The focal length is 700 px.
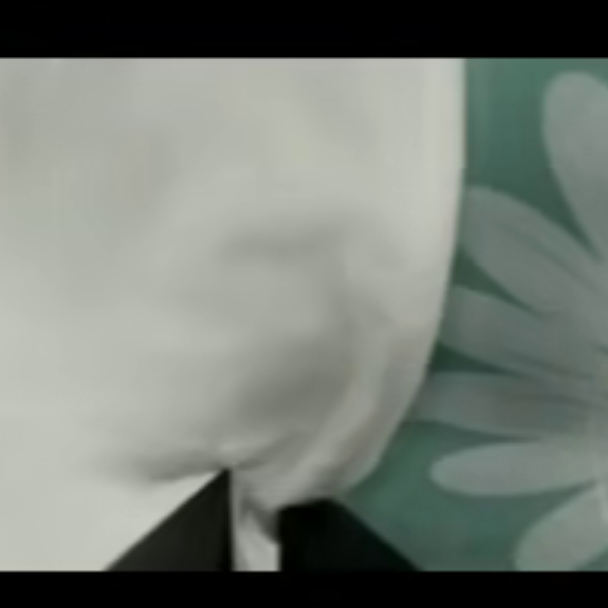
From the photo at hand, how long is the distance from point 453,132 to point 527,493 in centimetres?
8.4

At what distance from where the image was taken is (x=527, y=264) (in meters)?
0.137

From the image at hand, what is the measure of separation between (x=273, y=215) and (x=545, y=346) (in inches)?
2.40

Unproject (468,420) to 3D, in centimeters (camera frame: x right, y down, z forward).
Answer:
(3.6, 2.6, 15.7)

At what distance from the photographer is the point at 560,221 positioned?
13.3cm

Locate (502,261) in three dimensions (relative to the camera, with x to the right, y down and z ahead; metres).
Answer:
(0.038, -0.008, 0.138)

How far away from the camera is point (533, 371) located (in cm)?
14.8

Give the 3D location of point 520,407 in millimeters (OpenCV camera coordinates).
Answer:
(46, 22, 153)

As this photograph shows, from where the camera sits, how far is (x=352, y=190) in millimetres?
135

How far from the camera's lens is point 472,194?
13.2 cm

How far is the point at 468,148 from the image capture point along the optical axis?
0.420 ft

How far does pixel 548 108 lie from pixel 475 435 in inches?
2.81

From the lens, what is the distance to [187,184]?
0.477ft

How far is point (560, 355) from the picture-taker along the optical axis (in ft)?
0.482

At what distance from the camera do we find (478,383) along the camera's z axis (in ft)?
0.498

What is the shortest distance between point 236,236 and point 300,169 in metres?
0.019

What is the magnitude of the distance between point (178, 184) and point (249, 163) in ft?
0.054

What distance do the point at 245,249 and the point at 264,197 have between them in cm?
1.1
